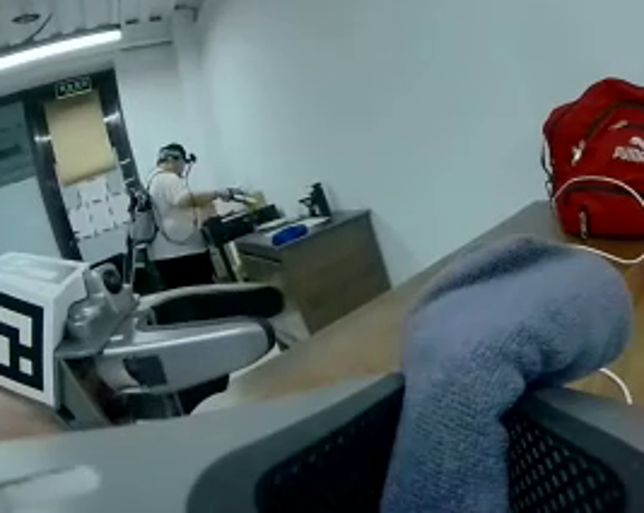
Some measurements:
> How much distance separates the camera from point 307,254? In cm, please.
162.4 centimeters
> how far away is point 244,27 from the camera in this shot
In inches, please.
89.6 inches
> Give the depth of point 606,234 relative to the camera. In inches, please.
19.9 inches
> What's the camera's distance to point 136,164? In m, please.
3.797 meters
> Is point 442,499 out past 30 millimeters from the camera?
yes
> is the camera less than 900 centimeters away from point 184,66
yes
